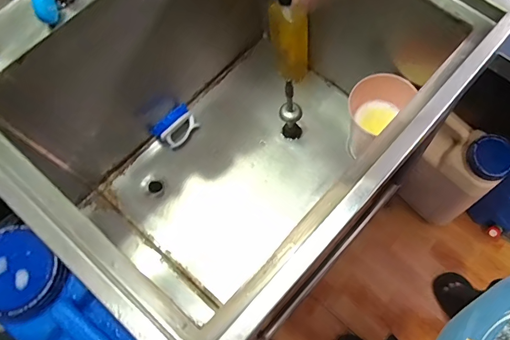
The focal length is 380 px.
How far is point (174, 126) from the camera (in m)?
0.949
